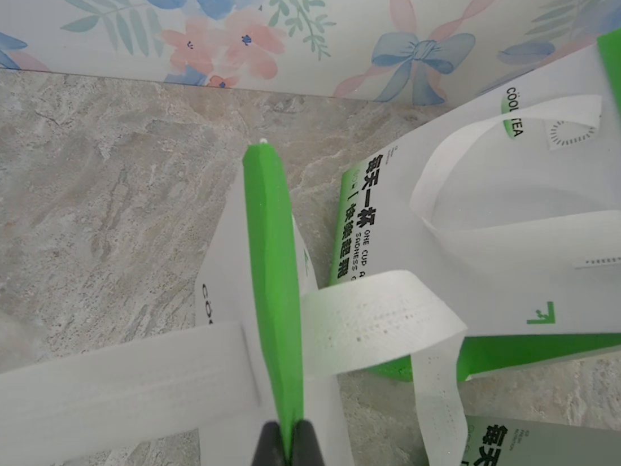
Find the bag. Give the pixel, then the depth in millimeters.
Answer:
(488, 299), 248 millimeters

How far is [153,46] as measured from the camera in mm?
428

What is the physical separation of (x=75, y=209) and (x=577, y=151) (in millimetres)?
420

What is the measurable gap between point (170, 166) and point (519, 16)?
0.479 m

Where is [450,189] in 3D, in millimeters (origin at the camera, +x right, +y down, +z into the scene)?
(110, -33, 310)

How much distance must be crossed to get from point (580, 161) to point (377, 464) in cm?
28.2

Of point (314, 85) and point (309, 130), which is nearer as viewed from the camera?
point (309, 130)

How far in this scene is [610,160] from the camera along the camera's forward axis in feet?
0.810

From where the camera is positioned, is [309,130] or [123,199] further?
[309,130]

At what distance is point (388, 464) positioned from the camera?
356 mm

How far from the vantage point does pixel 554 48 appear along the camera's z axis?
56.7 centimetres

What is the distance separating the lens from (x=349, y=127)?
52.1 centimetres

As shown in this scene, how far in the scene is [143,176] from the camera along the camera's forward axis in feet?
1.295

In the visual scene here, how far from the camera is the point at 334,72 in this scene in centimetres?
51.7

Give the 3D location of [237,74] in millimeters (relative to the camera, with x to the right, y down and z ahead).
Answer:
(-98, -195, 488)

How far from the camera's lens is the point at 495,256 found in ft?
0.819

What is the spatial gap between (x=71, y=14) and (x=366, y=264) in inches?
15.22

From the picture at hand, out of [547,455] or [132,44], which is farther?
[132,44]
